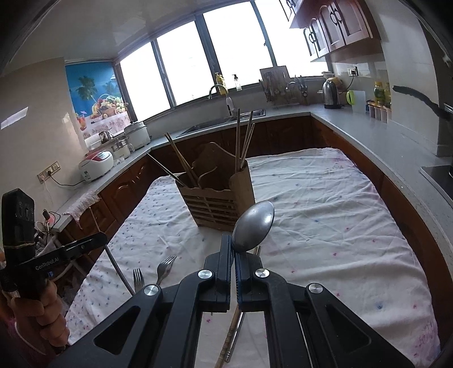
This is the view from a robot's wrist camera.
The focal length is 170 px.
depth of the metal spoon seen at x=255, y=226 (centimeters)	10.1
